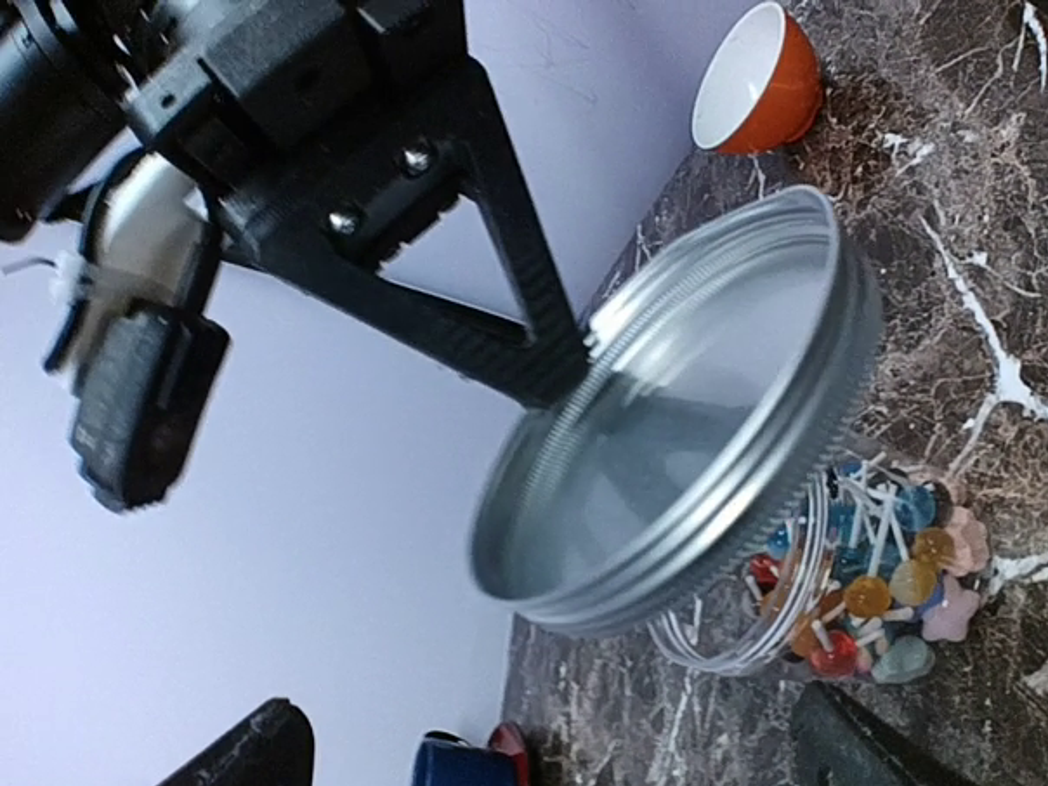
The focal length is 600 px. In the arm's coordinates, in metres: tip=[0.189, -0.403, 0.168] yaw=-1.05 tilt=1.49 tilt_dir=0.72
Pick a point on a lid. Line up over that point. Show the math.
Lid: pixel (734, 347)
Where the gripper would land: (1019, 734)
Error right in the image ~ 0.055 m (as if seen from straight overhead; perspective puts the point's pixel left of the landing spot)
Error up in the image ~ 0.050 m
Image right, in the arm's axes = (cos(yaw), sin(yaw)) = (cos(-1.05), sin(-1.05)) = (0.498, -0.867)
Image up, in the arm's axes = (-sin(yaw), cos(yaw)) = (0.867, 0.498)
Move = error right * image right + error up * image up = 0.055 * (0.498, -0.867) + 0.050 * (0.867, 0.498) = (0.071, -0.023) m
Target = tip + move = (0.189, -0.403) + (0.071, -0.023) = (0.260, -0.426) m
Length of the move = sqrt(0.071**2 + (-0.023)**2) = 0.075 m
Lined up before moving (within 0.02 m)? 0.075 >= 0.02, so no
